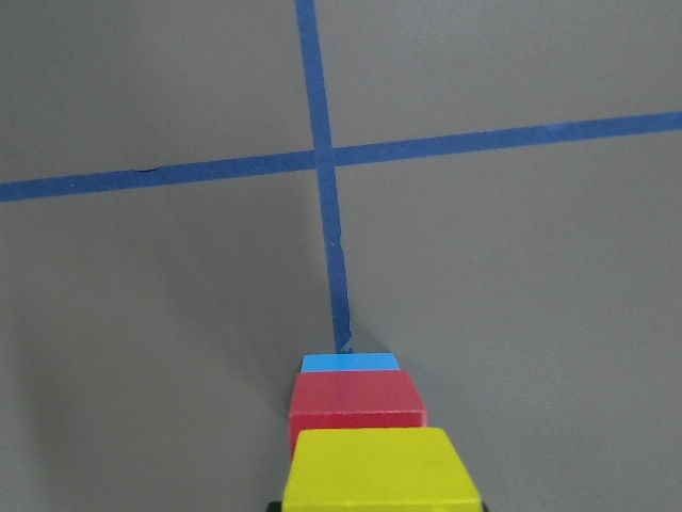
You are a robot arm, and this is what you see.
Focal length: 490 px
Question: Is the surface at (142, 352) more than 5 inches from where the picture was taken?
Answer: yes

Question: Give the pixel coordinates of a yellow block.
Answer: (373, 469)

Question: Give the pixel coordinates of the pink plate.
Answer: I can't answer that: there isn't a pink plate in the photo.

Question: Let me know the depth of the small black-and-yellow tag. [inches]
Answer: I can't see the small black-and-yellow tag here.

